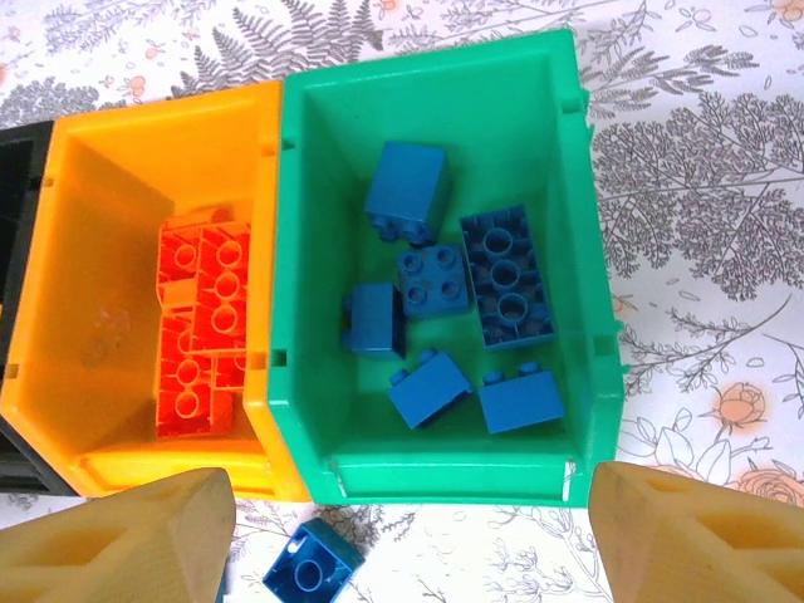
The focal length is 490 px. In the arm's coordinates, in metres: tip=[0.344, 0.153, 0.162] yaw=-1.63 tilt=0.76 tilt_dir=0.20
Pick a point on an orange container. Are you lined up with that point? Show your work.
Orange container: at (76, 251)
Going straight down, the gripper lands at: (472, 467)
Error right in the image: about -0.179 m
Error up in the image: about 0.100 m
Image right, in the arm's axes = (cos(yaw), sin(yaw)) = (cos(-1.63), sin(-1.63)) = (-0.059, -0.998)
Image up, in the arm's axes = (-sin(yaw), cos(yaw)) = (0.998, -0.059)
Move = error right * image right + error up * image up = -0.179 * (-0.059, -0.998) + 0.100 * (0.998, -0.059) = (0.110, 0.173) m
New position = tip + move = (0.344, 0.153) + (0.110, 0.173) = (0.454, 0.326) m
Distance to move = sqrt(0.110^2 + 0.173^2) = 0.205 m
Lined up (within 0.02 m)? 0.205 >= 0.02, so no
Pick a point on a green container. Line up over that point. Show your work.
Green container: at (440, 471)
Going straight down, the gripper lands at: (472, 467)
Error right in the image: about -0.013 m
Error up in the image: about -0.002 m
Image right, in the arm's axes = (cos(yaw), sin(yaw)) = (cos(-1.63), sin(-1.63)) = (-0.059, -0.998)
Image up, in the arm's axes = (-sin(yaw), cos(yaw)) = (0.998, -0.059)
Move = error right * image right + error up * image up = -0.013 * (-0.059, -0.998) + (-0.002) * (0.998, -0.059) = (-0.001, 0.013) m
New position = tip + move = (0.344, 0.153) + (-0.001, 0.013) = (0.343, 0.166) m
Distance to move = sqrt((-0.001)^2 + 0.013^2) = 0.013 m
Lined up before the move (within 0.02 m)? 0.013 < 0.02, so yes
